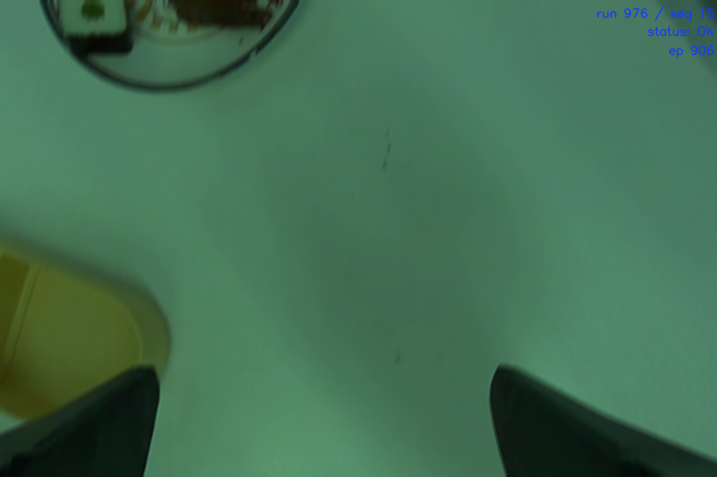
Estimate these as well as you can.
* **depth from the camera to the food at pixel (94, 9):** 37.3 centimeters
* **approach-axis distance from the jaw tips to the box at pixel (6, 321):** 18.0 centimeters
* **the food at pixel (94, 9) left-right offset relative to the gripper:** left: 14.7 centimeters
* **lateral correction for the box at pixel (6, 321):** left
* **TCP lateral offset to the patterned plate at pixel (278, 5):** left: 2.9 centimeters
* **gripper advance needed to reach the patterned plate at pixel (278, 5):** 29.7 centimeters
